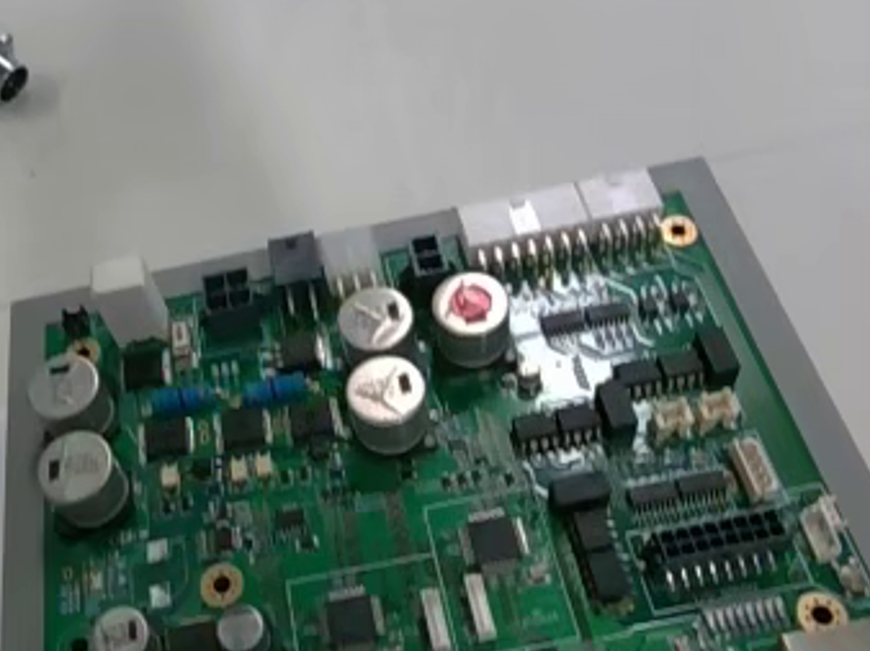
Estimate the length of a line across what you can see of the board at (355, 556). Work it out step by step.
Physical size ≈ 16.9 cm
Opposite edges: (44, 613), (817, 473)
Size in pixels = √((817 − 44)² + (613 − 473)²) = 786 px
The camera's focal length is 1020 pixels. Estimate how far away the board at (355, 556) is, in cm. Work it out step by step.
Distance = focal length × physical size / size in pixels = 1020 × 16.9 / 786 = 21.9 cm
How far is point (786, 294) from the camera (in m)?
0.401
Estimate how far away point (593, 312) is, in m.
0.243
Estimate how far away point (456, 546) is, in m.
0.217
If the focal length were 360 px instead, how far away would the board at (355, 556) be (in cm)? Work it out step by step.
Distance = focal length × physical size / size in pixels = 360 × 16.9 / 786 = 7.7 cm
